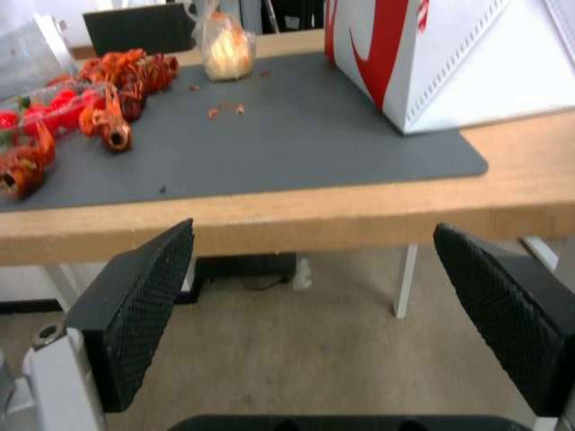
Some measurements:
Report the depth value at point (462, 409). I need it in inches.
36.6 in
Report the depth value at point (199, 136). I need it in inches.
12.2 in
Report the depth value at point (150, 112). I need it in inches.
15.1 in
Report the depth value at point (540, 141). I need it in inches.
9.4 in
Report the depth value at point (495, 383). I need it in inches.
38.4 in
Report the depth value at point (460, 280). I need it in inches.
4.2 in
